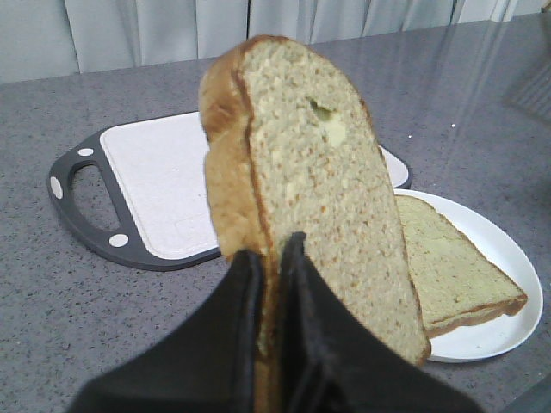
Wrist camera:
the spot at [393, 259] distance from viewpoint	7 inches.
the spot at [290, 152] / the spot at [510, 146] distance	20 inches.
the spot at [504, 15] observed depth	41 inches.
which nearer the spot at [178, 206] vs the spot at [510, 146]	The spot at [178, 206].
distance the spot at [44, 47] to the spot at [504, 15]	39 inches.
nearest pick (the spot at [44, 47], the spot at [283, 82])	The spot at [283, 82].
the spot at [393, 259] / the spot at [178, 206] distance	11 inches.
